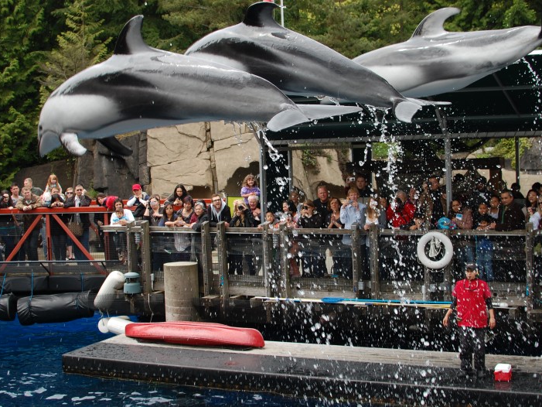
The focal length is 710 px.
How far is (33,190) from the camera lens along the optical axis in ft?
58.4

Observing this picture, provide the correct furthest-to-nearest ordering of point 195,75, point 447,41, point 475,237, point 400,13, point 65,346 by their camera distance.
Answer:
point 400,13
point 65,346
point 475,237
point 447,41
point 195,75

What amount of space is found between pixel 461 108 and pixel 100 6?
1741cm

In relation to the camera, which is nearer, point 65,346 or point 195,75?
point 195,75

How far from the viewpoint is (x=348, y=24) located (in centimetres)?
2464

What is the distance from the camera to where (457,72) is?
7.53m

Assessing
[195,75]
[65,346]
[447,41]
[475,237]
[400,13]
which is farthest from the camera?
[400,13]

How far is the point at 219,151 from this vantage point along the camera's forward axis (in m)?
24.6

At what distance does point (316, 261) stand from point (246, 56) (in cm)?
556

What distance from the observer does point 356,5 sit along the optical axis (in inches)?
1076

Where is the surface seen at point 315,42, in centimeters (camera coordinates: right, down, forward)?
(42, -152, 676)

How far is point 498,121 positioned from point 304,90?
8.97m

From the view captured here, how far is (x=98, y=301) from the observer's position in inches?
521

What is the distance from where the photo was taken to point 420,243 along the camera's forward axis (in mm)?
10658

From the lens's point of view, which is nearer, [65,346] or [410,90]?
[410,90]

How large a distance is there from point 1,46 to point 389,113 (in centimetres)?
2016

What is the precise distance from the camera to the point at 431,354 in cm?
1084

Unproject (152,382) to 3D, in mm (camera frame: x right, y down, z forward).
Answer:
(-1843, 2787, 11090)

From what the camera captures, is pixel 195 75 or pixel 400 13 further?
pixel 400 13

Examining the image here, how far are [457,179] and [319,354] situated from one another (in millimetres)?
6877

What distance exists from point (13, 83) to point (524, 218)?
23063 mm

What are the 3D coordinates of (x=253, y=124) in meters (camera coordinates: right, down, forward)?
(-0.20, -0.89, 8.05)

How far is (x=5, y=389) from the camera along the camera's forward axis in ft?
36.8
